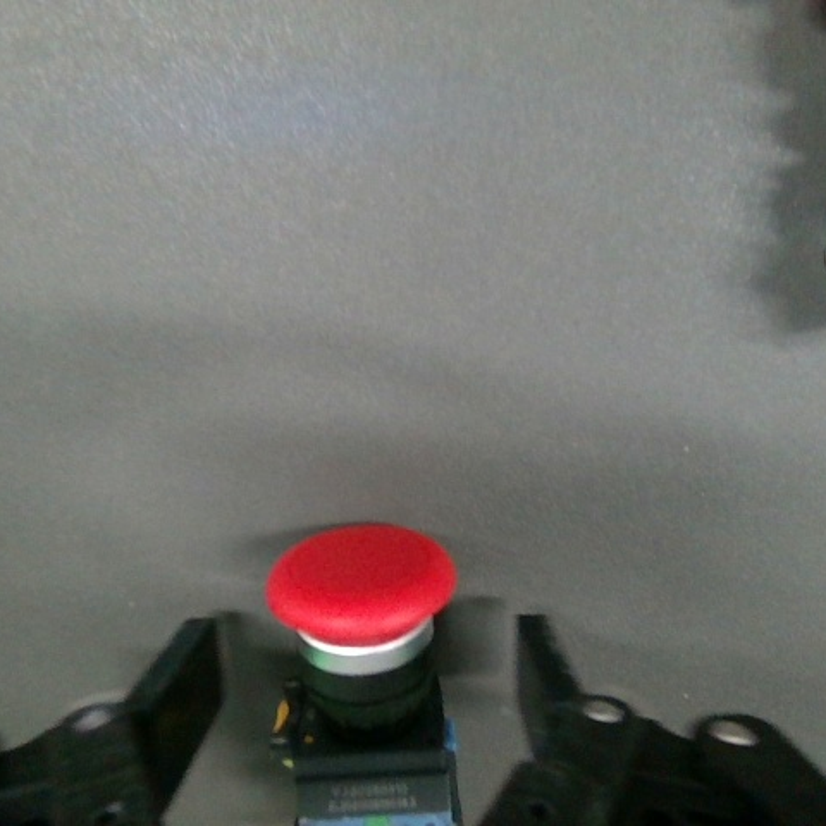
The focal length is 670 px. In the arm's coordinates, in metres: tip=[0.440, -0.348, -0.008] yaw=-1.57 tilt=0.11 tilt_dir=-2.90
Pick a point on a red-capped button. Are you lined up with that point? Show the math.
Red-capped button: pixel (362, 584)
Going straight down, the gripper lands at: (369, 672)
Offset right in the picture ≈ 0.001 m
Offset up in the picture ≈ 0.035 m
Picture right, in the arm's axes = (cos(yaw), sin(yaw)) = (cos(-1.57), sin(-1.57)) = (0.001, -1.000)
Picture up, in the arm's axes = (-sin(yaw), cos(yaw)) = (1.000, 0.001)
Move = offset right · picture right + offset up · picture up = 0.001 · (0.001, -1.000) + 0.035 · (1.000, 0.001) = (0.035, -0.001) m
New position = tip + move = (0.440, -0.348) + (0.035, -0.001) = (0.475, -0.349) m
Length of the move = √(0.035² + (-0.001)²) = 0.035 m
Lined up (within 0.02 m)? 0.035 ≥ 0.02, so no
